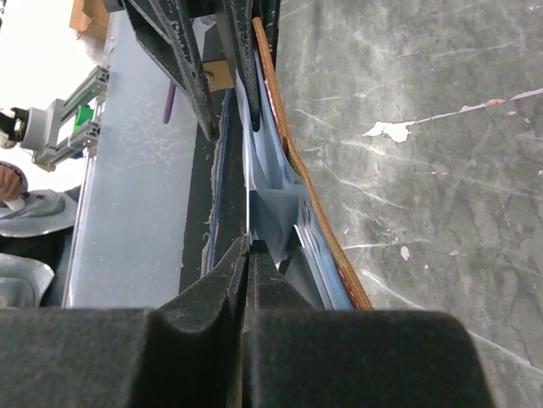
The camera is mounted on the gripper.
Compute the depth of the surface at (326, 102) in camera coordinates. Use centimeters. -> 30.0 cm
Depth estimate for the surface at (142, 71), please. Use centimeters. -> 60.9 cm
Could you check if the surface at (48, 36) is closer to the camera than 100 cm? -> No
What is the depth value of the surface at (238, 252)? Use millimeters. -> 124 mm
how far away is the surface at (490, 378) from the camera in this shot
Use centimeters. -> 18.6 cm
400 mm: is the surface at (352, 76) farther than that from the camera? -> No
